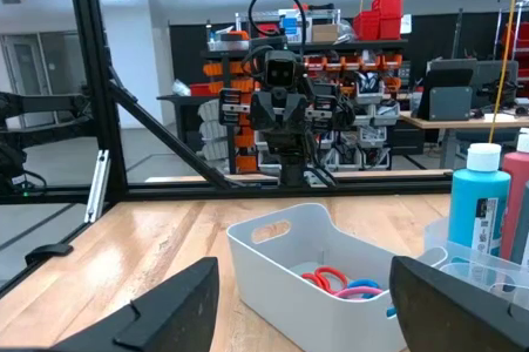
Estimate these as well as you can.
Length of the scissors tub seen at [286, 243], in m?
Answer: 0.20
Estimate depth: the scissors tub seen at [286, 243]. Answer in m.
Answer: 0.47
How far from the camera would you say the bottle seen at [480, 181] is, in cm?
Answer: 34
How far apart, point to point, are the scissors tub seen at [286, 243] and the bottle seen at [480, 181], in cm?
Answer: 22
